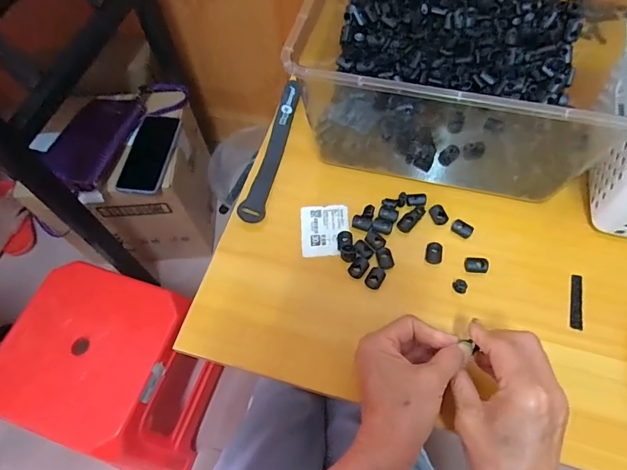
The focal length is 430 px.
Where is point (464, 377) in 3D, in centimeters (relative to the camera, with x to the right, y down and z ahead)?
(11.4, 10.7, 32.1)

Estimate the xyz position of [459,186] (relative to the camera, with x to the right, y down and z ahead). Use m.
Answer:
(0.154, -0.051, 0.449)

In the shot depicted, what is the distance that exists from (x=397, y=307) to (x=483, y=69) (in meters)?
0.295

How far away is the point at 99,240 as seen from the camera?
0.773m

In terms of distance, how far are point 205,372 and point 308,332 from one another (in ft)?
1.487

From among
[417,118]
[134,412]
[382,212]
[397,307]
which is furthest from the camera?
[134,412]

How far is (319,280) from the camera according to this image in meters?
0.409

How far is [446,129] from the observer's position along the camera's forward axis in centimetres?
47.3

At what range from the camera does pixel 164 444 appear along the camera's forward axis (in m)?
0.696

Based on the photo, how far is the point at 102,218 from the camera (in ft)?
2.754

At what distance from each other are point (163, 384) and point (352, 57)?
54.1 centimetres

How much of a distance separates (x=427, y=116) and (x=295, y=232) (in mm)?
204

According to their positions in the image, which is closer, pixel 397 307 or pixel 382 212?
pixel 397 307

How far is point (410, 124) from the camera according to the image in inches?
18.95

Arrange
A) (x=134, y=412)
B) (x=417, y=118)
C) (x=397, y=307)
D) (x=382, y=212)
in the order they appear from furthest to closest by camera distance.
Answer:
(x=134, y=412) > (x=417, y=118) > (x=382, y=212) > (x=397, y=307)

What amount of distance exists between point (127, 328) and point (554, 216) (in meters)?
0.588

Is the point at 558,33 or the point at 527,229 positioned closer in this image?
the point at 527,229

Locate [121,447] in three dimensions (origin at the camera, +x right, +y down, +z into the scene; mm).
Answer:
(-269, 298, 596)

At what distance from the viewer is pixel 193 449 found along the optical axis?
0.811m

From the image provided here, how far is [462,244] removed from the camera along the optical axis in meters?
0.427

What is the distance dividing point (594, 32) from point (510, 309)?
16.48 inches

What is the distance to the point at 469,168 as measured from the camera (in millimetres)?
450

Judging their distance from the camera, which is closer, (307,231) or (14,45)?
(307,231)
